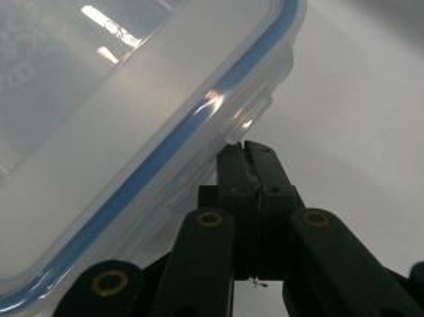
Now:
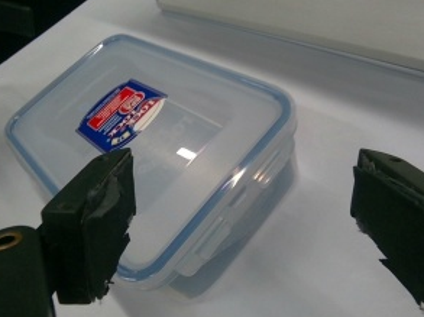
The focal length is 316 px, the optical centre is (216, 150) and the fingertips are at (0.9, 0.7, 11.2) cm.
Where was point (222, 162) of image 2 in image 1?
[179, 76]
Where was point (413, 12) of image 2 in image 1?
out of view
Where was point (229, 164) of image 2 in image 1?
[194, 80]
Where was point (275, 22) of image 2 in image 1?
out of view
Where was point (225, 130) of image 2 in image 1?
[178, 18]
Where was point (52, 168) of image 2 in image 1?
out of view
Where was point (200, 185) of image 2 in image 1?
[138, 113]
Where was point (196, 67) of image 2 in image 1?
out of view
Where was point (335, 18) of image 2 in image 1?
out of view
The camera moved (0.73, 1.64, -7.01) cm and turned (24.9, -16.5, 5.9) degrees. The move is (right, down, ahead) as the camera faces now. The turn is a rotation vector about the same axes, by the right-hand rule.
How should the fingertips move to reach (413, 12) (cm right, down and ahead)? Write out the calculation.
Match in image 1: out of view, so can't triangulate
Depth ≈ 25.7 cm
Right of the camera ≈ 16.2 cm
Down from the camera ≈ -11.4 cm
Offset = (right, down, depth) - fingertips = (16.2, -11.4, 25.7) - (0.9, 0.7, 11.2) = (15.3, -12.1, 14.5) cm
Would the fingertips close on that exact spot? no
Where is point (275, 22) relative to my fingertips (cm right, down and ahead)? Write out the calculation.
Match in image 1: out of view, so can't triangulate
Depth ≈ 30.3 cm
Right of the camera = (x - centre x) · depth / focal length = (275 - 216) · 30.3 / 316 = 5.7 cm
Down from the camera = (y - centre y) · depth / focal length = (22 - 150) · 30.3 / 316 = -12.3 cm
Offset = (right, down, depth) - fingertips = (5.7, -12.3, 30.3) - (0.9, 0.7, 11.2) = (4.8, -13.0, 19.1) cm
Would the fingertips close on that exact spot? no
